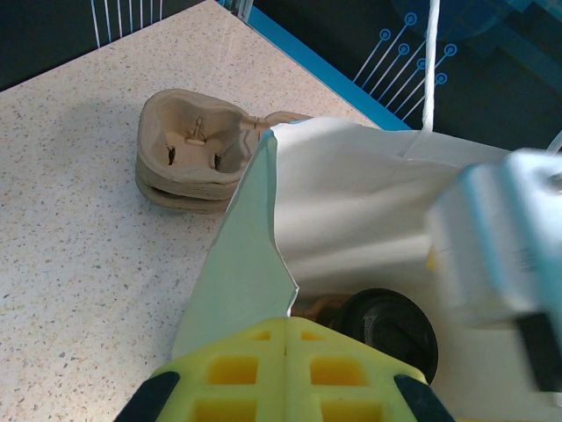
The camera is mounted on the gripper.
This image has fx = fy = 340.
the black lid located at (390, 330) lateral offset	Right 85 millimeters.
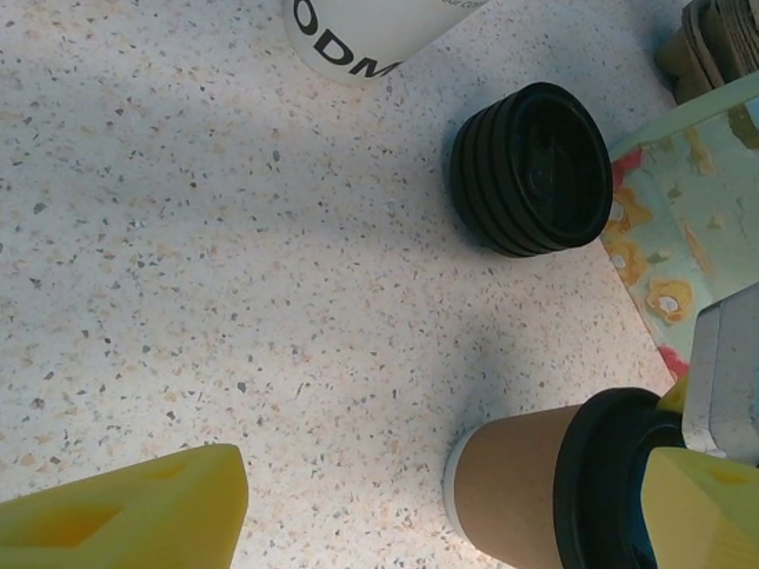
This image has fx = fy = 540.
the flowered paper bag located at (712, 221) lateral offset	Right 166 millimeters.
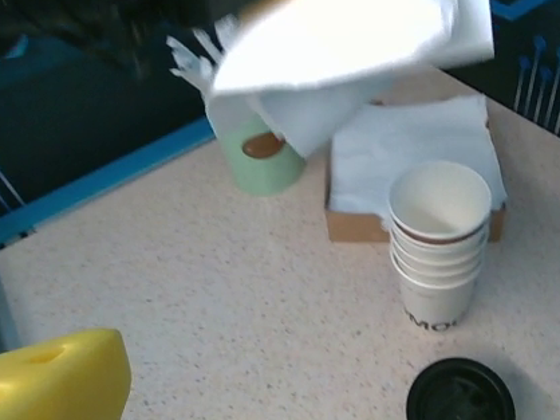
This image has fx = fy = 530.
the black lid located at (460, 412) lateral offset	Right 91 millimeters.
